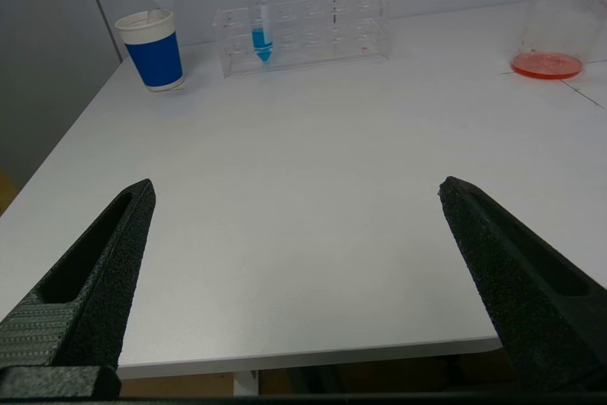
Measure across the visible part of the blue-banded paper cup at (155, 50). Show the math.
Actual size ≈ 6.4 cm
Edges: (130, 55), (177, 46)
Apparent size = √((177 - 130)² + (55 - 46)²) = 48 px
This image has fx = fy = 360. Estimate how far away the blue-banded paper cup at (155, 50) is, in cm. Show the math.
Distance = focal length · actual size / apparent size = 360 · 6.4 / 48 = 48.0 cm
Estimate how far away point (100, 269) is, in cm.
8.3
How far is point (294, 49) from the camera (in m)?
0.55
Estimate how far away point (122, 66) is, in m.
0.62
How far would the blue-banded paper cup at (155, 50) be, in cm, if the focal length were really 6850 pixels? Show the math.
Distance = focal length · actual size / apparent size = 6850 · 6.4 / 48 = 913.3 cm
